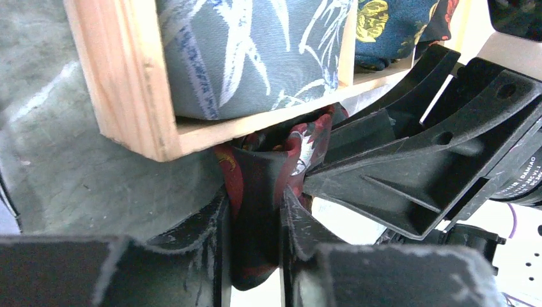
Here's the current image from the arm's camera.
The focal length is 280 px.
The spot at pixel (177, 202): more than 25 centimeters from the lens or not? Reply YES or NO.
NO.
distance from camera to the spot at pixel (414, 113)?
18.8 centimeters.
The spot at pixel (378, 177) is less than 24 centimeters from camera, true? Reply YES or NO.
YES.
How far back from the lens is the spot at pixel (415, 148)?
14.4 centimeters.
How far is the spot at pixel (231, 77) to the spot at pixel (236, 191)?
5.5 centimeters.
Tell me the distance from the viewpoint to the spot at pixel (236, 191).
12.0 centimeters.
